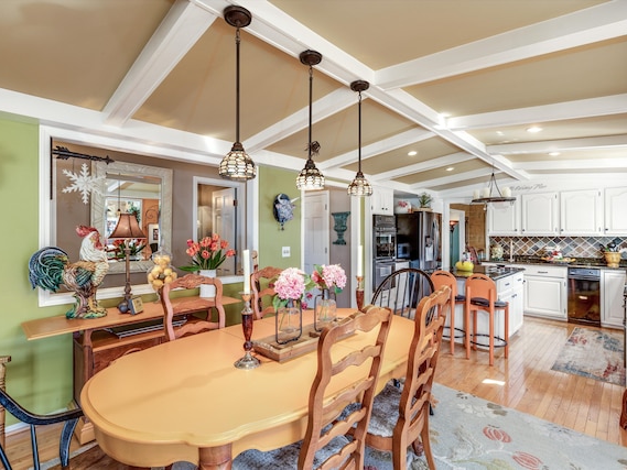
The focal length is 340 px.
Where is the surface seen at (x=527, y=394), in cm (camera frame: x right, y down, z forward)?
(182, 136, 290)

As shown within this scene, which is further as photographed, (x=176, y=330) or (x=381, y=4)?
(x=176, y=330)

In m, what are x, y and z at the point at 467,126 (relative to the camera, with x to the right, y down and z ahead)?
(1.41, -1.00, 3.12)

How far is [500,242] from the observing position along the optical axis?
636 centimetres

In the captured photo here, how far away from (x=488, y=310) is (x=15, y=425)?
414 cm

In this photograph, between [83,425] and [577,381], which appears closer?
[83,425]

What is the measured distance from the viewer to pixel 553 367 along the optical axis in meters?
3.48

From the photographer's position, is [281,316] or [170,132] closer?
[281,316]

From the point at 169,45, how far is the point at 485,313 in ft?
12.8

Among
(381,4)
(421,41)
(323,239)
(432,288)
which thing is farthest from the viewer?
(323,239)

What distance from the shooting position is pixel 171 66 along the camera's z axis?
1.90m

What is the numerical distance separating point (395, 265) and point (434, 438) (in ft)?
11.3

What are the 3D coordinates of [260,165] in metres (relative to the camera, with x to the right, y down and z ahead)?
(-0.60, -0.78, 3.82)

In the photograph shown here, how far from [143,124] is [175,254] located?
1.73m

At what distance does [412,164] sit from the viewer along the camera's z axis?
4828 millimetres

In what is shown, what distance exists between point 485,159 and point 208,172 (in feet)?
11.4

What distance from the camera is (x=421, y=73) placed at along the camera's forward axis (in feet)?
6.97

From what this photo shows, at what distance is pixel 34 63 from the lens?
1.91m

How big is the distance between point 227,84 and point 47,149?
4.55 ft

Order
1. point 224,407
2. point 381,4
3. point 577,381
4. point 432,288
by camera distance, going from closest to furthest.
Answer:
point 224,407 < point 381,4 < point 432,288 < point 577,381

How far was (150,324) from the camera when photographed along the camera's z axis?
2915 millimetres

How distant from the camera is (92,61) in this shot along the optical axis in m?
1.94

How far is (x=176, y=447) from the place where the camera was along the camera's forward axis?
1.10 metres
